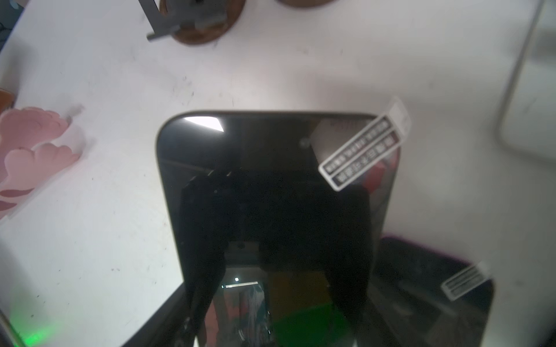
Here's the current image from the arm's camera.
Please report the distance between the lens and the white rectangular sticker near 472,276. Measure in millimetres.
123 millimetres
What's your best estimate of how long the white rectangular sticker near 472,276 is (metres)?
0.030 metres
